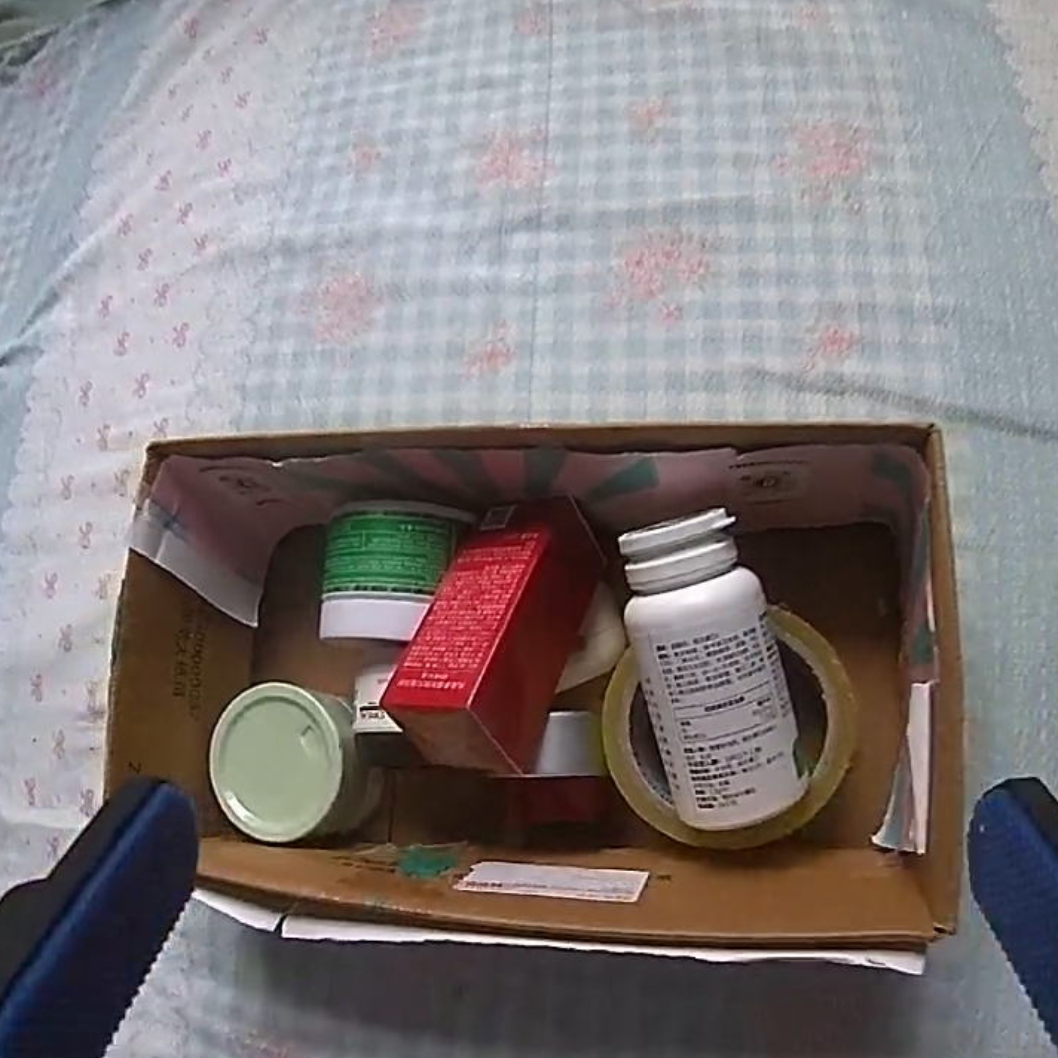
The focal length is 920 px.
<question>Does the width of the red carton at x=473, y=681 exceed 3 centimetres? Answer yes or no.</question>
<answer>yes</answer>
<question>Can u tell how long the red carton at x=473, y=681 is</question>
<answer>10.7 centimetres</answer>
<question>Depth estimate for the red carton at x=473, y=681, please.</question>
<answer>30.1 centimetres</answer>
